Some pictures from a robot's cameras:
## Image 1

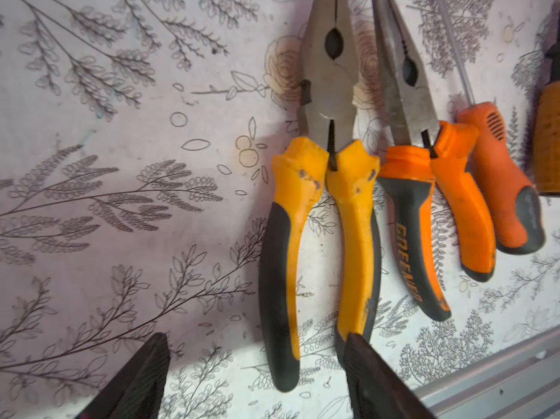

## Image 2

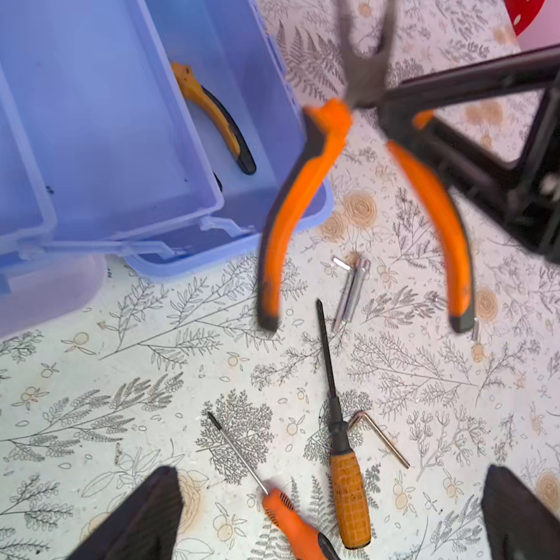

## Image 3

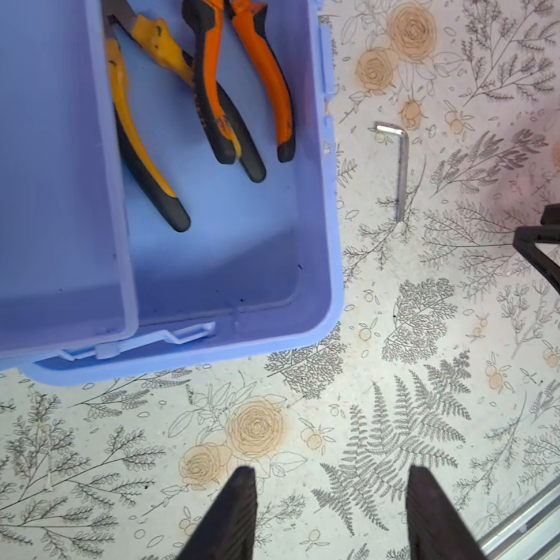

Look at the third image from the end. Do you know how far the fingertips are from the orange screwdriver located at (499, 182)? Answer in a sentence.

The gap from the gripper tips to the orange screwdriver located at (499, 182) is around 0.162m.

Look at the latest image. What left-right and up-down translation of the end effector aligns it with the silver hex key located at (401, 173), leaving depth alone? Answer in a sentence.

To face the silver hex key located at (401, 173) head-on, the hand should translate 0.054m to the right and 0.016m up.

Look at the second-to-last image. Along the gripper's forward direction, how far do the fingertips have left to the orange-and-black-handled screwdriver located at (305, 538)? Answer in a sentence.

Along the tool axis, the orange-and-black-handled screwdriver located at (305, 538) sits beyond the tool tip by 0.113m.

